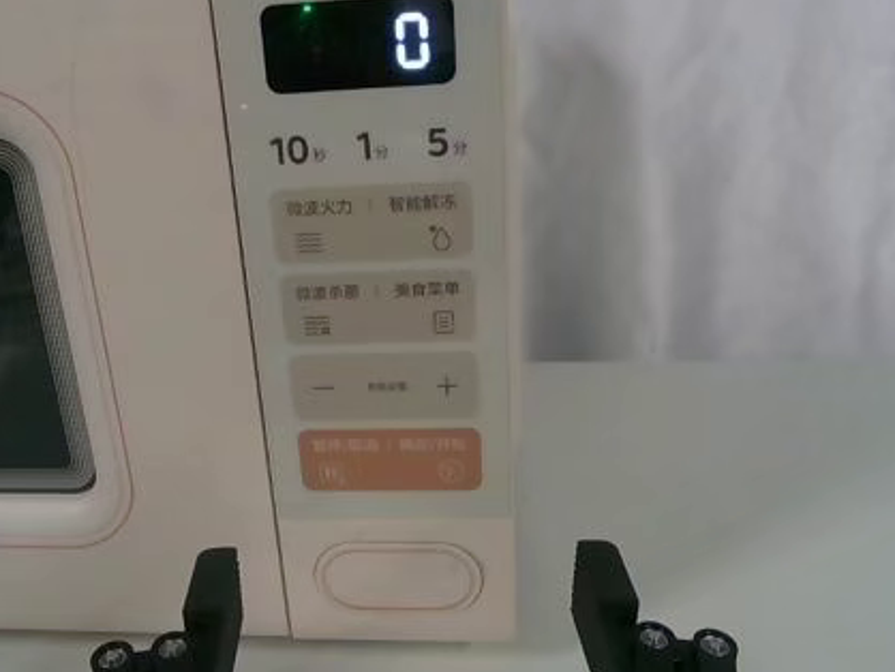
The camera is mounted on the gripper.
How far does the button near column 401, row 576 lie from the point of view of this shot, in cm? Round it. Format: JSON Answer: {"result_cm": 29}
